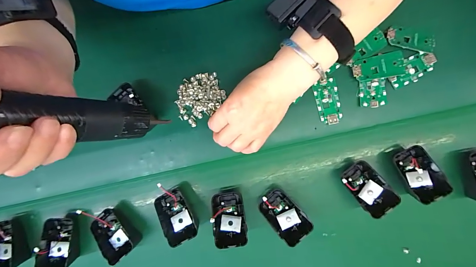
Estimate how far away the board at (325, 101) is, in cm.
33.9
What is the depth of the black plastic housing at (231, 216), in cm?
33.5
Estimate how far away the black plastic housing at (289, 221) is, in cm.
33.1
